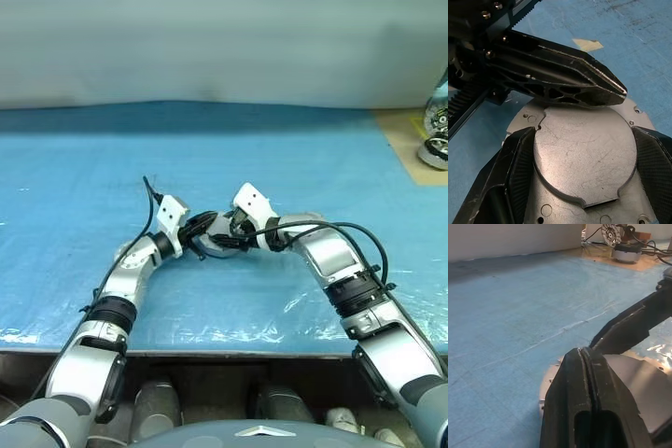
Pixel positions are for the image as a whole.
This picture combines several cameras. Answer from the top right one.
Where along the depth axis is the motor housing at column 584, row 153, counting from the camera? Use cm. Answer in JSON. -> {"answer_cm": 9.2}
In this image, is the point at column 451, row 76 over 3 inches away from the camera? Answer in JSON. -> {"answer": true}
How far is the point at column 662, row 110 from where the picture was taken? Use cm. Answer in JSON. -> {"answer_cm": 15.6}
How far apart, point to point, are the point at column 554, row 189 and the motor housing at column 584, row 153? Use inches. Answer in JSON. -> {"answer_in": 0.9}
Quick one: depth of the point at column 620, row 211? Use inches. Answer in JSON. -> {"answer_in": 3.2}
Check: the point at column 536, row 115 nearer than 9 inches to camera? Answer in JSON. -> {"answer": true}
